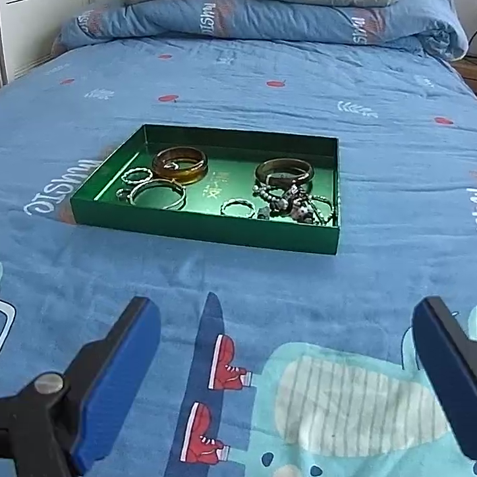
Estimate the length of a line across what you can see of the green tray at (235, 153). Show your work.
True size ≈ 31.1 cm
Opposite edges: (91, 175), (338, 196)
Size in the image = sqrt((338 - 91)^2 + (196 - 175)^2) = 248 px
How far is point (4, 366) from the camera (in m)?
0.262
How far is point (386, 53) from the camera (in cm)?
131.5
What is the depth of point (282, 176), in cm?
49.2
